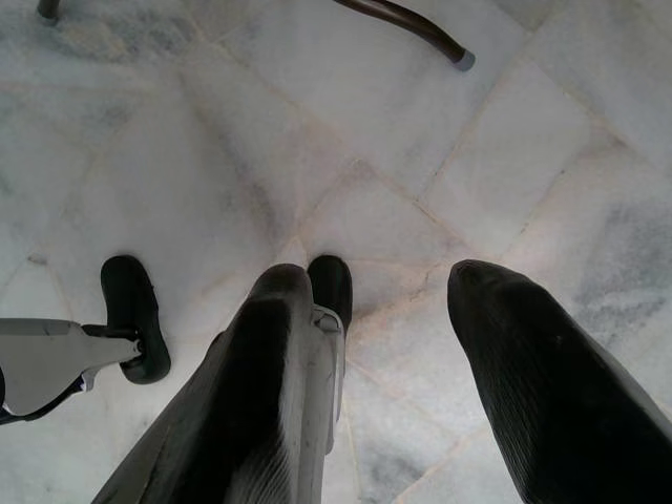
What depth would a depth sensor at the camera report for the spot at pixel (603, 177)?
62.2 centimetres
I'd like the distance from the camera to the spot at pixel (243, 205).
64.8 centimetres
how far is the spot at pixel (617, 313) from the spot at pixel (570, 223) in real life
15.0 centimetres
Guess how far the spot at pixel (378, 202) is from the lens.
63.5 centimetres
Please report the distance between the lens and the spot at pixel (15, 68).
66.3 centimetres
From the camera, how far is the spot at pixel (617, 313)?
62.4 centimetres
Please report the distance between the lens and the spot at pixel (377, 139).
63.4 centimetres
